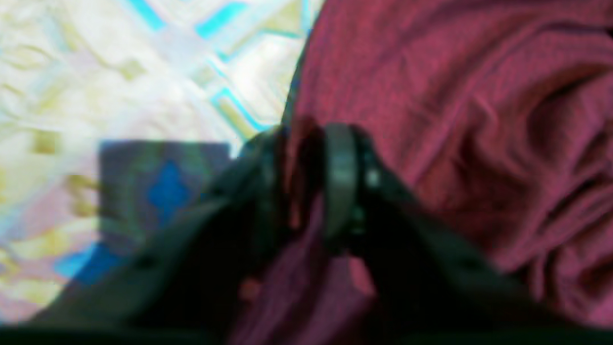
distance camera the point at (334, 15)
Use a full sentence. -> Looking through the camera, the point at (334, 15) is about 11.2 cm away.
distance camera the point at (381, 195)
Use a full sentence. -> Looking through the camera, the point at (381, 195) is about 8.3 cm away.
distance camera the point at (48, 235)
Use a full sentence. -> Looking through the camera, the point at (48, 235) is about 9.7 cm away.
